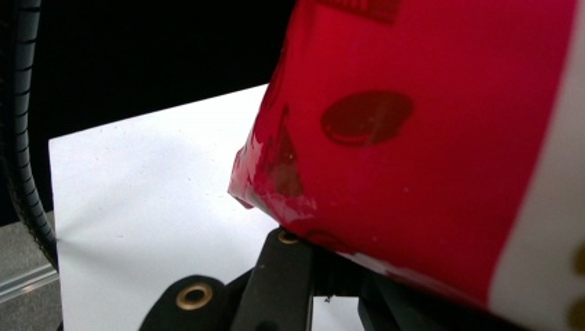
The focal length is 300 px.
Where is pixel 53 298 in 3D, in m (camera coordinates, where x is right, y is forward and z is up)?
(-0.729, 0.908, -0.407)

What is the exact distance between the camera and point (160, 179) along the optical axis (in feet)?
0.871

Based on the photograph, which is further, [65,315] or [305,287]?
[65,315]

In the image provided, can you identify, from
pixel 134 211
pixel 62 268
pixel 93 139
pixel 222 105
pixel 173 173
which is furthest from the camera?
pixel 222 105

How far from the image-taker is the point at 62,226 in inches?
8.84

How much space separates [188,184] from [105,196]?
0.225 feet

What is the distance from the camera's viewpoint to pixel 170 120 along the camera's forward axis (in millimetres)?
358

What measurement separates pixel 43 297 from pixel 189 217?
1037 mm

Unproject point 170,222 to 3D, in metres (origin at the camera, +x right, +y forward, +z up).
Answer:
(-0.091, 0.224, -0.043)

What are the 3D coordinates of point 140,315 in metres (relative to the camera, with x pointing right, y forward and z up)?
(-0.085, 0.166, -0.084)

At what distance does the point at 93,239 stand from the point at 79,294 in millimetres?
45

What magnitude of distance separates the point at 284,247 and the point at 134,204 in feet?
0.687

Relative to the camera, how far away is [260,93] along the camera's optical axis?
411 millimetres

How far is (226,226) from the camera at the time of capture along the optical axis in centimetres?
21.8

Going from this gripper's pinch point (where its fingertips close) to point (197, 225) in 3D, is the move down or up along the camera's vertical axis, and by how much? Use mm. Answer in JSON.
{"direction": "down", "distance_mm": 38}

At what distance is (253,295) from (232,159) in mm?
234

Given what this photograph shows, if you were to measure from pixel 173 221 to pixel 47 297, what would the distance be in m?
1.022

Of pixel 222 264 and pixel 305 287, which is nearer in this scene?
pixel 305 287

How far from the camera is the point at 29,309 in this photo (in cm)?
88.4

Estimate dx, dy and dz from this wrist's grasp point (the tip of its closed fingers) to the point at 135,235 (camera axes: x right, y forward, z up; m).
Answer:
(-0.121, 0.102, -0.044)

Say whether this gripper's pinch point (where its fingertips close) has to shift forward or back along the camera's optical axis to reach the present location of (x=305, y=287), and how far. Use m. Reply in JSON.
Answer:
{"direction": "back", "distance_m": 0.051}

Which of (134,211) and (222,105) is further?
(222,105)

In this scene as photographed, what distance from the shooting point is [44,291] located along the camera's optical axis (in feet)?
3.044

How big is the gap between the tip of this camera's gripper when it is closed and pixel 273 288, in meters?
0.056

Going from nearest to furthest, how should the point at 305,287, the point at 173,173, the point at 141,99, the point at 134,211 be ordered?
the point at 305,287
the point at 134,211
the point at 173,173
the point at 141,99

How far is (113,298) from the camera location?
175 mm

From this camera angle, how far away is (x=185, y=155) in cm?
29.6
